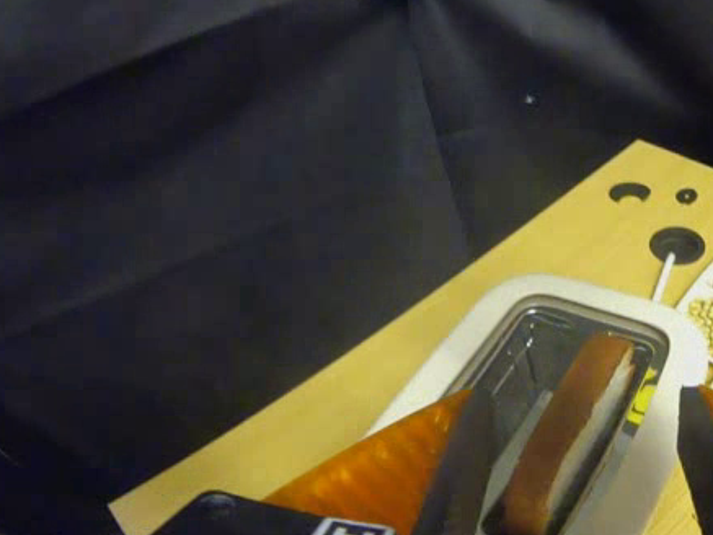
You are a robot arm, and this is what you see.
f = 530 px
(1) How far into the scene is the spot at (588, 243), counting from the camera, in centimeters? Format: JSON
Solution: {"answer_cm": 49.7}
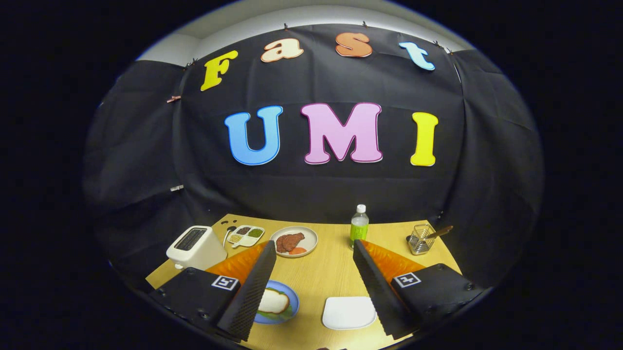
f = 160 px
(2) How far into the scene is the spot at (201, 199), counting from the camera, in centimeters? Format: JSON
Solution: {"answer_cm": 90.9}
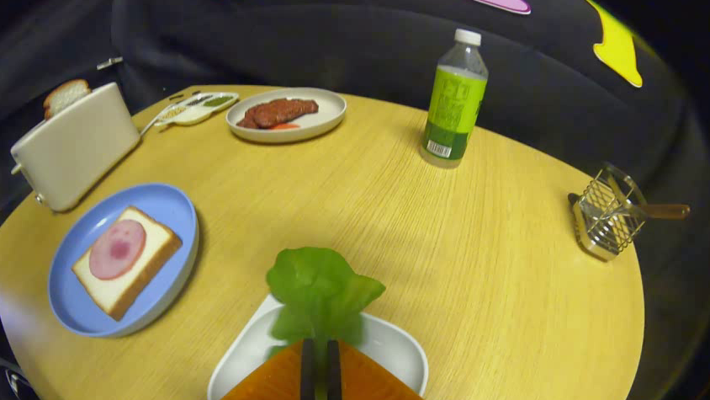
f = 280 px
(3) How far into the scene is the spot at (382, 344), counting from the camera, in centimeters? Format: JSON
Solution: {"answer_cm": 16.7}
